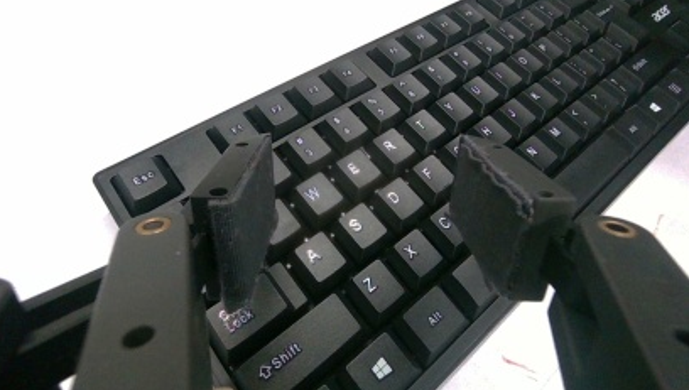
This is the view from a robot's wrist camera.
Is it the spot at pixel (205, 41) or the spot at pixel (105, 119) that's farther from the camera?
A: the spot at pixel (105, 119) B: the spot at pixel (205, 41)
B: the spot at pixel (205, 41)
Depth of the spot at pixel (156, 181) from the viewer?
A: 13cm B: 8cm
A: 13cm
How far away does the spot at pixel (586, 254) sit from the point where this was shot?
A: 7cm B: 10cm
A: 7cm
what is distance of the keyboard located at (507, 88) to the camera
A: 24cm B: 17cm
B: 17cm
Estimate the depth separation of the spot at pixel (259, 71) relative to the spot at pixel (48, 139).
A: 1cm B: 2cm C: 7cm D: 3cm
D: 3cm
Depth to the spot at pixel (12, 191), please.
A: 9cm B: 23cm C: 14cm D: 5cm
C: 14cm
